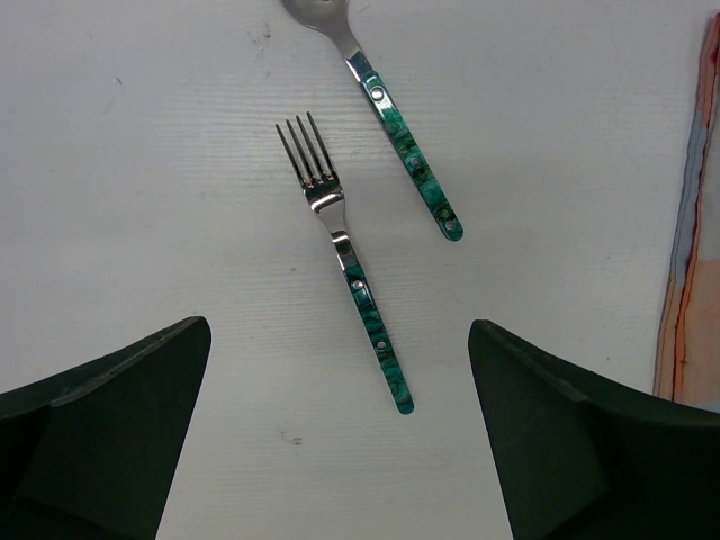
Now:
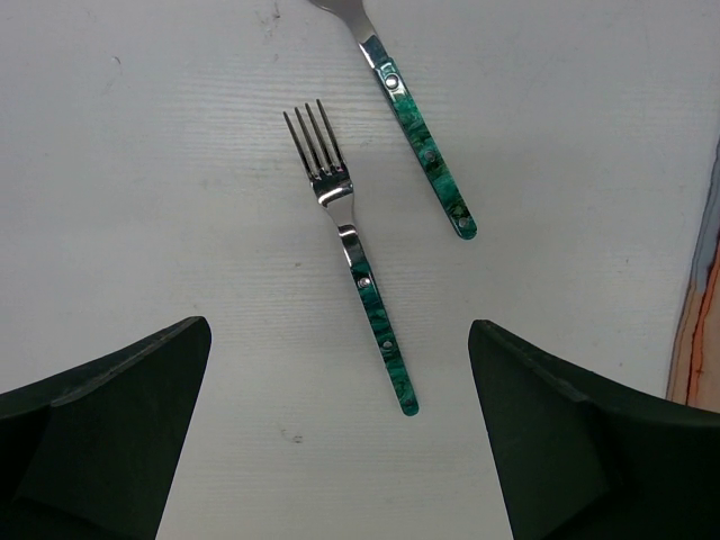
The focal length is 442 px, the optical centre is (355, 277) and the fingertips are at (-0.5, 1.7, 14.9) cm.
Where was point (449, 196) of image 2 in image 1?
[435, 200]
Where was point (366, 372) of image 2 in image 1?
[362, 373]
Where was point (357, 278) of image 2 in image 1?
[350, 281]
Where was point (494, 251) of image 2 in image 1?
[481, 252]
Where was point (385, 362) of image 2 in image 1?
[380, 362]
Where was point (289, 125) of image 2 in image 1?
[282, 137]
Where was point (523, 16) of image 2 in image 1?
[499, 30]
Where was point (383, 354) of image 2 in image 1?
[377, 355]
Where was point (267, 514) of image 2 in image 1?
[269, 517]
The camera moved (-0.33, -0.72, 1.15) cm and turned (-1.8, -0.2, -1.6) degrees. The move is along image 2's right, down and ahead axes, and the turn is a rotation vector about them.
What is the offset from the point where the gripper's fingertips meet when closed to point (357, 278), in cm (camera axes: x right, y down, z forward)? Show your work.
Match in image 1: (350, 281)
Lens distortion: small
With the camera's turn undone = (350, 281) rotated by (1.8, 0.2, 1.6) degrees = (352, 267)
Disparity in y = 267 - 278 = -11 px
Pixels from centre = 267 - 277 = -10 px
Depth = (focal length * move down - pixels from centre * move ahead) / disparity = (442 * (-0.72) - (-10) * 1.15) / (-11) = (-318.24 - (-11.5)) / (-11) = -306.74 / (-11) = 27.9 cm
Right of the camera = (x - centre x) * depth / focal length = (357 - 355) * 27.9 / 442 = 0.1 cm
Down from the camera = (y - centre y) * depth / focal length = (278 - 277) * 27.9 / 442 = 0.1 cm
From the fingertips = (right, down, depth) - fingertips = (0.1, 0.1, 27.9) - (-0.5, 1.7, 14.9) = (0.6, -1.6, 13.0) cm
Between the fingers? no
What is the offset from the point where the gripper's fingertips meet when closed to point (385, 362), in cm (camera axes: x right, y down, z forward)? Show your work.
Match in image 1: (380, 362)
Lens distortion: small
With the camera's turn undone = (380, 362) rotated by (1.8, 0.2, 1.6) degrees = (379, 348)
Disparity in y = 348 - 362 = -14 px
Pixels from centre = 348 - 277 = 71 px
Depth = (focal length * move down - pixels from centre * move ahead) / disparity = (442 * (-0.72) - 71 * 1.15) / (-14) = (-318.24 - 81.65) / (-14) = -399.89 / (-14) = 28.6 cm
Right of the camera = (x - centre x) * depth / focal length = (385 - 355) * 28.6 / 442 = 1.9 cm
Down from the camera = (y - centre y) * depth / focal length = (362 - 277) * 28.6 / 442 = 5.5 cm
From the fingertips = (right, down, depth) - fingertips = (1.9, 5.5, 28.6) - (-0.5, 1.7, 14.9) = (2.4, 3.8, 13.7) cm
Between the fingers? no
